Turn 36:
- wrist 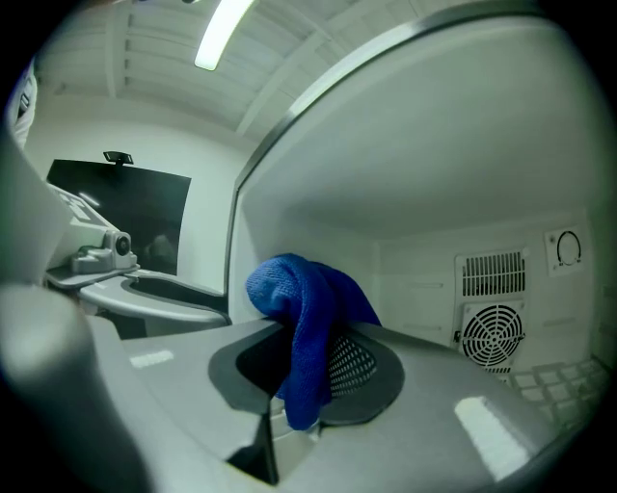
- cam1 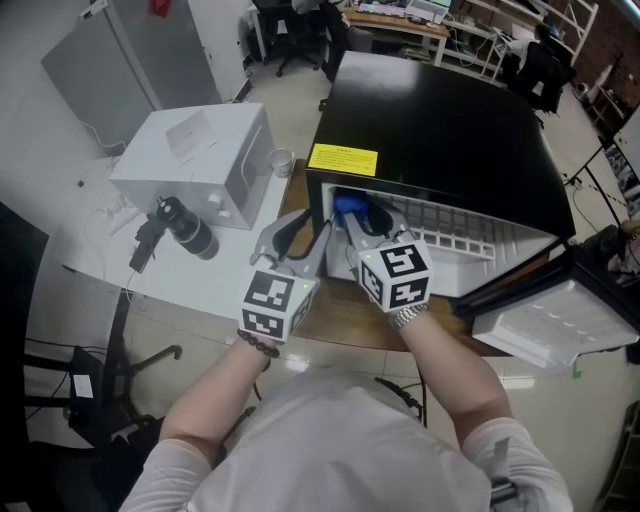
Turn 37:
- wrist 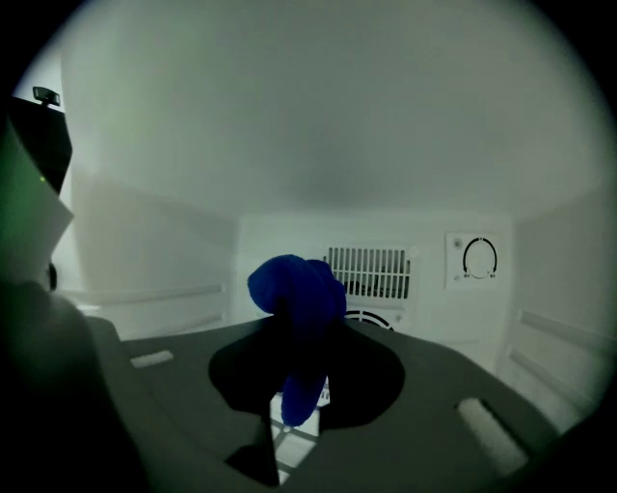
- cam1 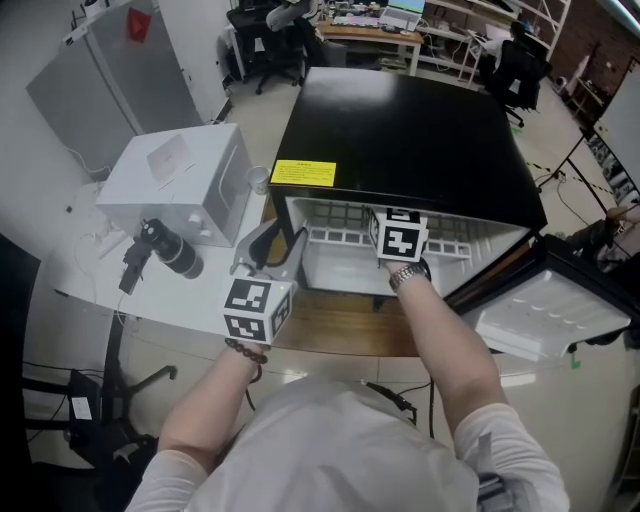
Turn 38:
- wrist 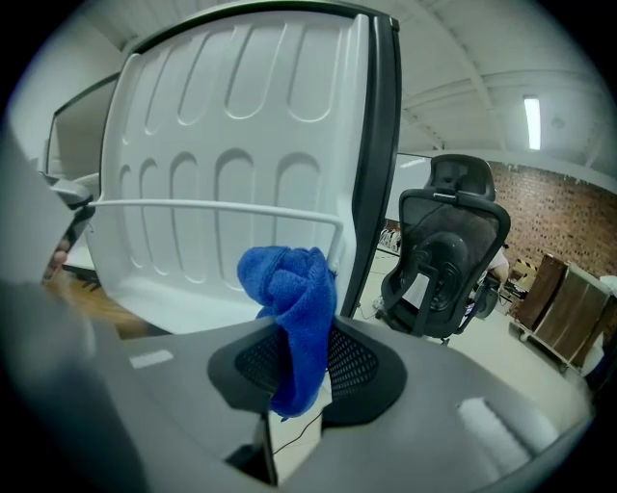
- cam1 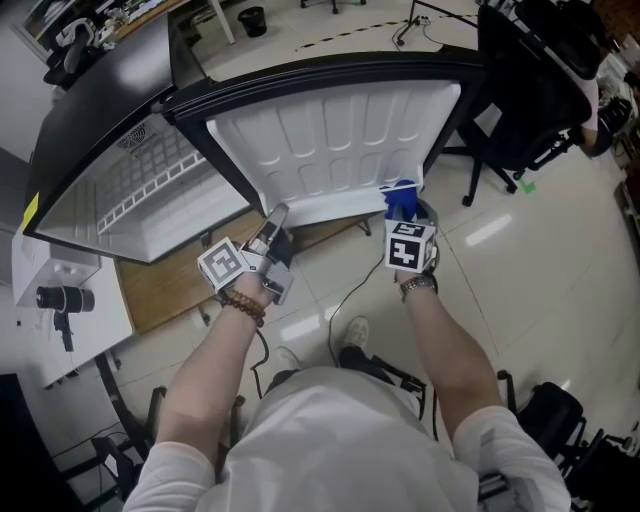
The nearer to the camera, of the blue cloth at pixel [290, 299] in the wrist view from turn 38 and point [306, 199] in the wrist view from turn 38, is the blue cloth at pixel [290, 299] in the wrist view from turn 38.
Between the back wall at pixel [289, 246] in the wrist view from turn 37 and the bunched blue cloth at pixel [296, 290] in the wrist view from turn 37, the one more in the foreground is the bunched blue cloth.
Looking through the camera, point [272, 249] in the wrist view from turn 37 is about 174 millimetres away.
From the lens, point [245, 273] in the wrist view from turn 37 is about 183 millimetres away.
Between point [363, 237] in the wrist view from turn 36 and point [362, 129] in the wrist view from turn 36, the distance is 170 millimetres.
